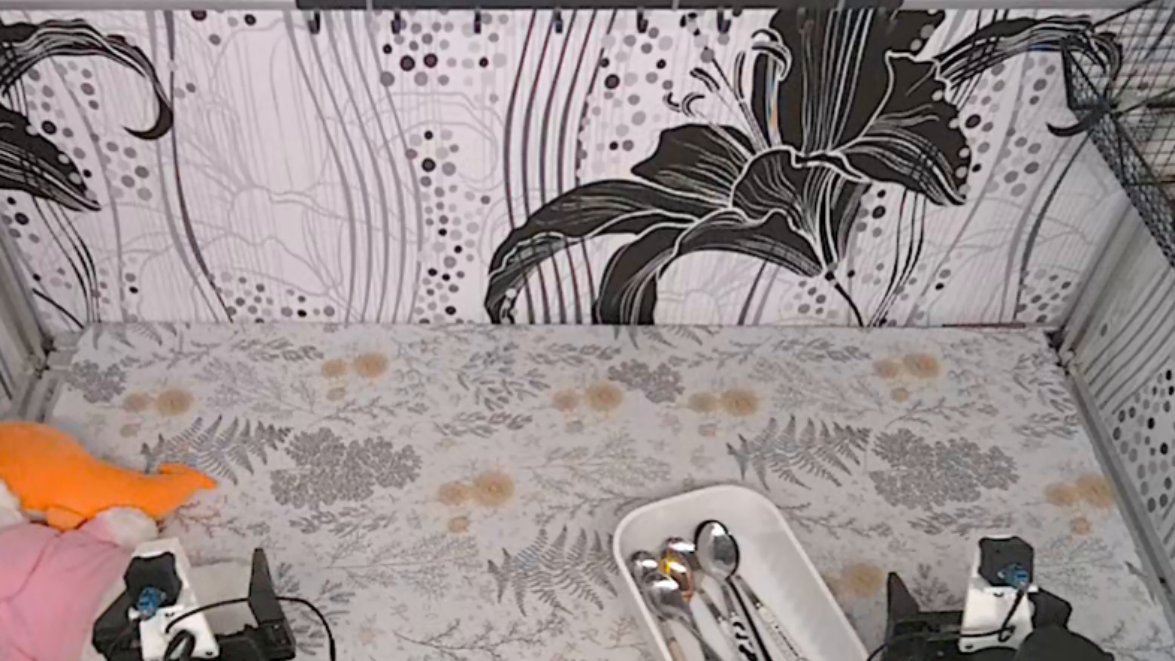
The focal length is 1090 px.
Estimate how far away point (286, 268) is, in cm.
120.4
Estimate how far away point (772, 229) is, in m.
1.17
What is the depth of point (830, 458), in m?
1.13
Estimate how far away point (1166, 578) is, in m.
1.09
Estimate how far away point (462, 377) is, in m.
1.20
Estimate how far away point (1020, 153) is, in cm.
110.1
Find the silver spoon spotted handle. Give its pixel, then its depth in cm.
(745, 652), 95.8 cm
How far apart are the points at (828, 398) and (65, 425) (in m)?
0.83
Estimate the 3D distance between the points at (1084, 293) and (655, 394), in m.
0.49
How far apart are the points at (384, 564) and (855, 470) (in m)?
0.49
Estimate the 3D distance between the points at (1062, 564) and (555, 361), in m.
0.55
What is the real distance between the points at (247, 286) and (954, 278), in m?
0.79
